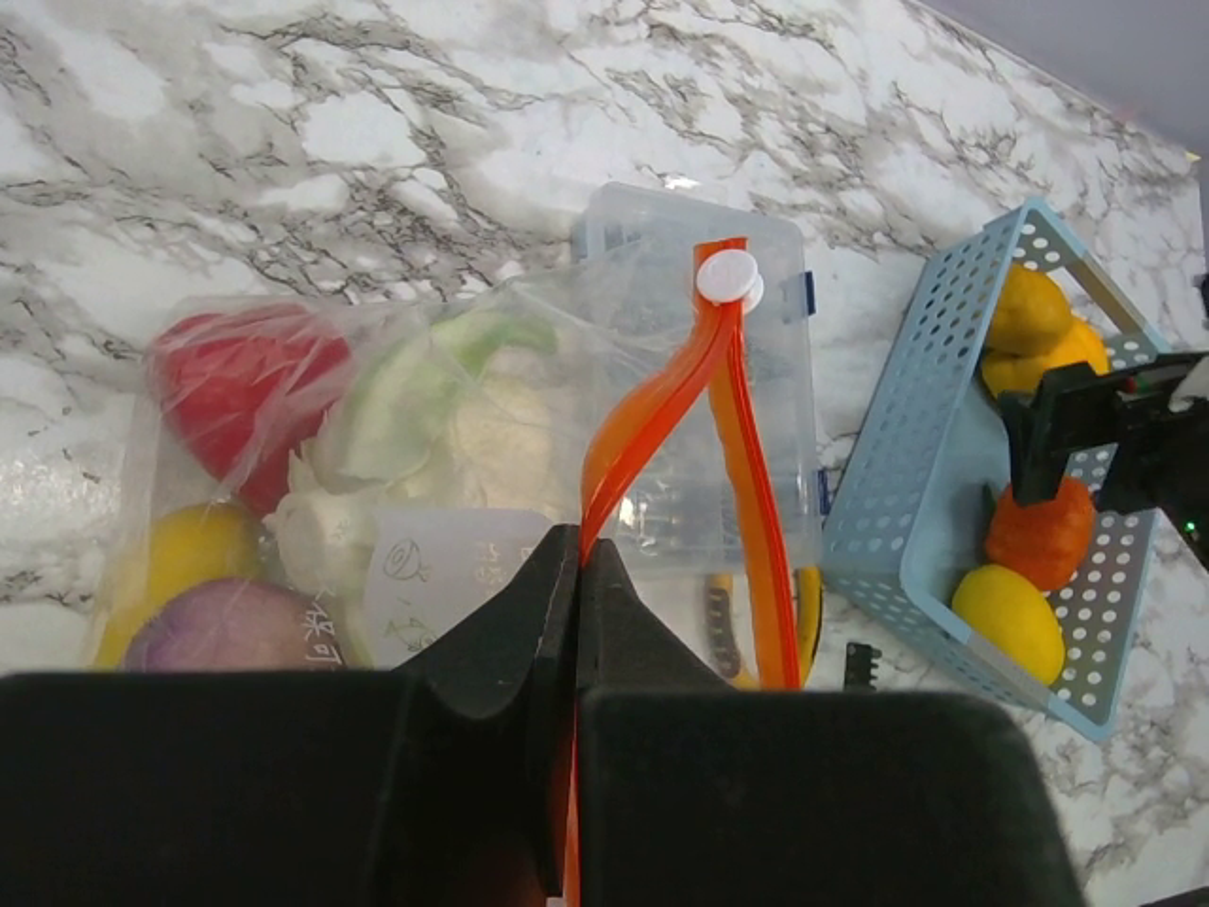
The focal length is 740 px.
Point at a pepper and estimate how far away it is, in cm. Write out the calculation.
Location: (1039, 539)
Edge pixels: (1016, 571), (1071, 478)
Apparent span = sqrt((1071 - 1016)^2 + (571 - 478)^2) = 108 px
True span: about 7.2 cm
Depth = focal length * true span / apparent span = 740 * 7.2 / 108 = 49.3 cm
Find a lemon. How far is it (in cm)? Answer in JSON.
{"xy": [1002, 605], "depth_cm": 47.0}
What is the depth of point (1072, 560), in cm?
48.7
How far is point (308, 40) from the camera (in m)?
0.355
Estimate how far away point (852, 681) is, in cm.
46.6
